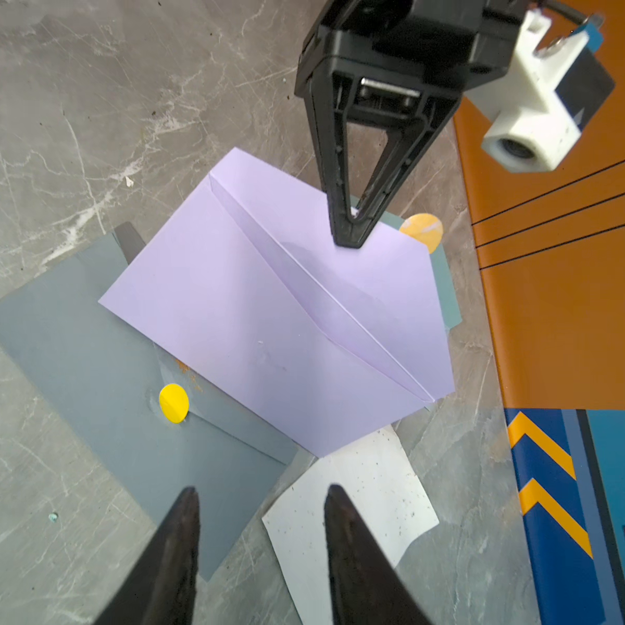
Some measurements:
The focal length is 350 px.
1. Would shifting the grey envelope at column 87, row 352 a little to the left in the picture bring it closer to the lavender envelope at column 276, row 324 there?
no
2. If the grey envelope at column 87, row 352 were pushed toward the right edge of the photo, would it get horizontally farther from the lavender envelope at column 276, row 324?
no
